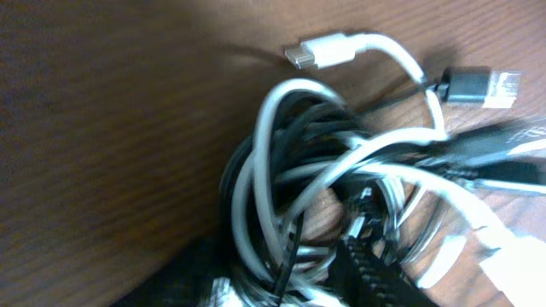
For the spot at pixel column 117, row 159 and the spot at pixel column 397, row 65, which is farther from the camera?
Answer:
the spot at pixel column 397, row 65
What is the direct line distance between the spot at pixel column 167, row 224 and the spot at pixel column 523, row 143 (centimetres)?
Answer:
12.0 centimeters
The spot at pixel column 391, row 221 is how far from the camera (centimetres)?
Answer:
11.5 centimeters
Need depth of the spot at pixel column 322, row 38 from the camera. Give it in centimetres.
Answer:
10.1 centimeters
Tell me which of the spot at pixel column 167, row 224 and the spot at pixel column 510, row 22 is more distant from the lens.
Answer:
the spot at pixel column 510, row 22
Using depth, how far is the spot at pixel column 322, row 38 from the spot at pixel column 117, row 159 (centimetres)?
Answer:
8.0 centimeters
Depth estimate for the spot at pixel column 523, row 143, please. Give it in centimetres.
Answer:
9.0 centimeters
